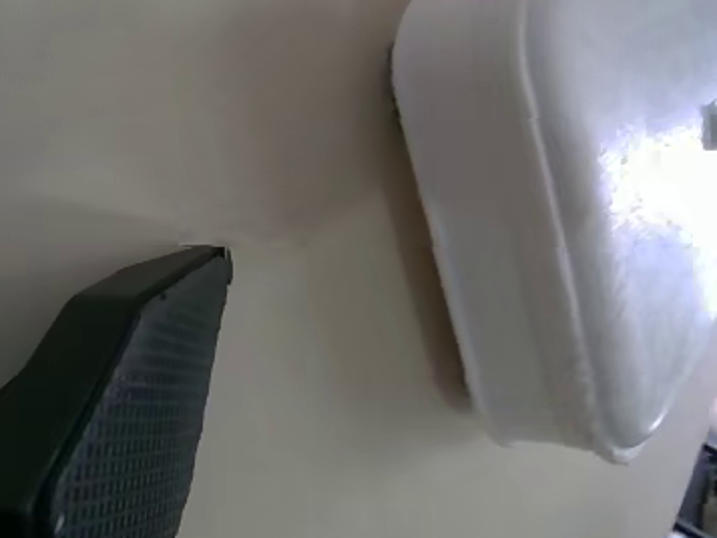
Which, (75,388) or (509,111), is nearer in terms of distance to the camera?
(75,388)

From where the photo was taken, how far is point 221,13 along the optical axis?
102 millimetres

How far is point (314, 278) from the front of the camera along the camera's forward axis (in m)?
0.116

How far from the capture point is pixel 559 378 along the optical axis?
0.121 metres

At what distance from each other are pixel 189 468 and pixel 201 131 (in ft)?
0.134

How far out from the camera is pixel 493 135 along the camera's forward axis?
0.355ft

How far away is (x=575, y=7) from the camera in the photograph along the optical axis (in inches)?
4.21

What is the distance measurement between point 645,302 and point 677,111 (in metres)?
0.038

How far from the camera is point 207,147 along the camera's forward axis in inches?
4.03

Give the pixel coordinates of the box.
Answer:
(619, 175)

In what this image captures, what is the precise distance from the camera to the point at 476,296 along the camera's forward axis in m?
0.123

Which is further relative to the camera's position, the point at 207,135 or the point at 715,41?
the point at 715,41

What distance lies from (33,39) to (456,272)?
6.8cm

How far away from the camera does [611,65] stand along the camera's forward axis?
11.4 centimetres

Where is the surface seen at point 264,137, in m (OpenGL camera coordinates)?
(-0.013, 0.018, -0.108)

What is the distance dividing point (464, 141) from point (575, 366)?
0.125 feet

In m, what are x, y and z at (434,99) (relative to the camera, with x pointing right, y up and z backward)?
(0.011, 0.024, -0.112)

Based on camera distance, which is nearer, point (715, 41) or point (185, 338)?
point (185, 338)
